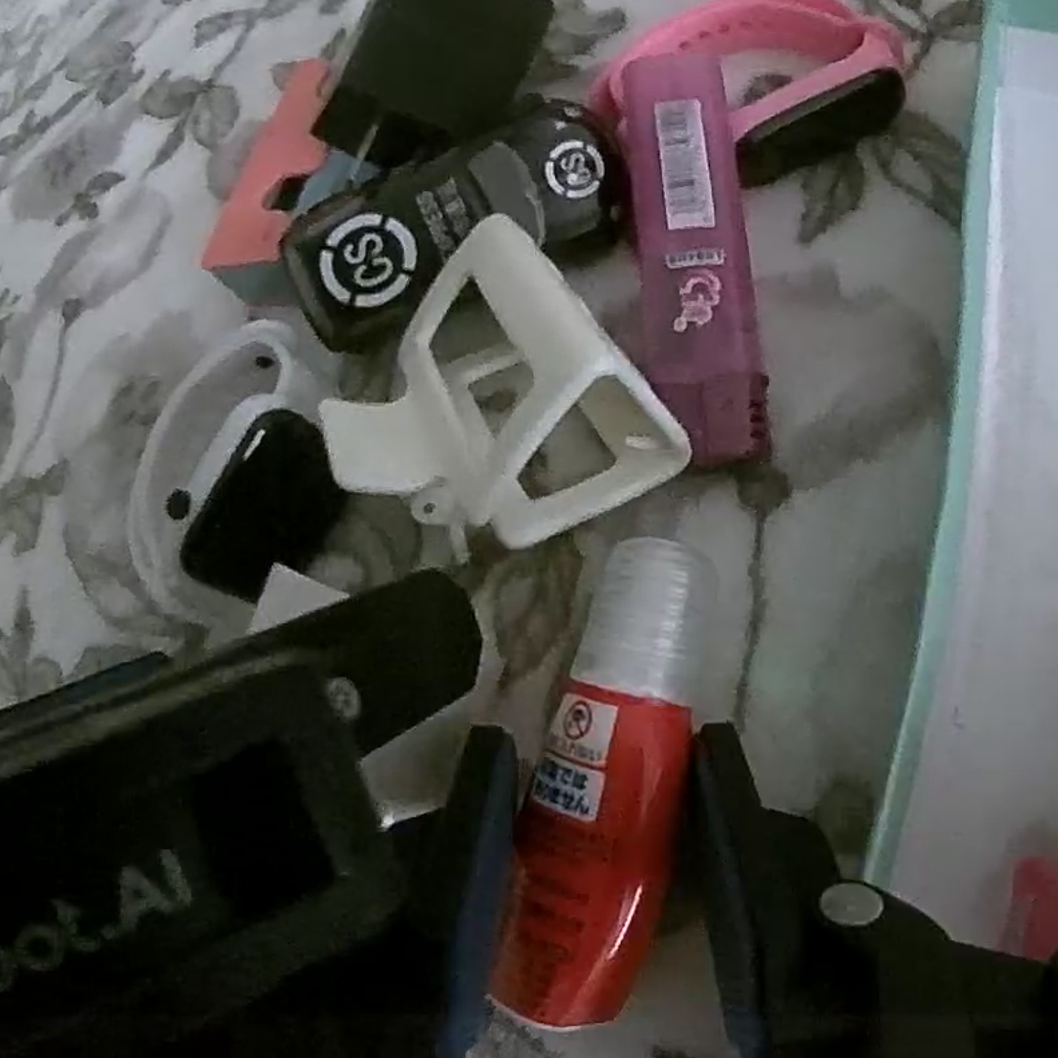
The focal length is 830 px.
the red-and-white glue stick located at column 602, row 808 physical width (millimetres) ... 22
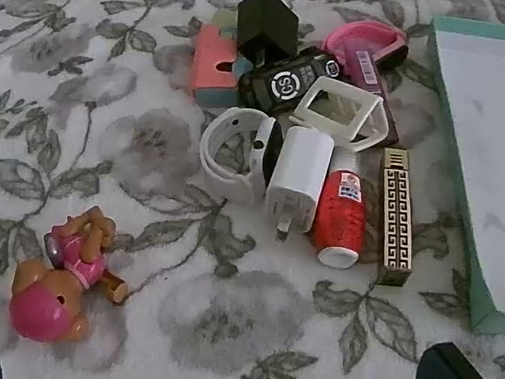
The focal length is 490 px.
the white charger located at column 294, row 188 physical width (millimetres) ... 26
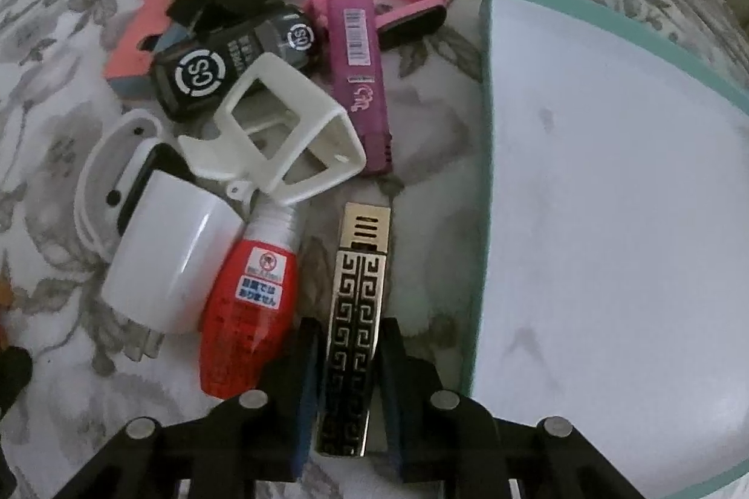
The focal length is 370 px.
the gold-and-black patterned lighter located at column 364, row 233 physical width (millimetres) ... 15
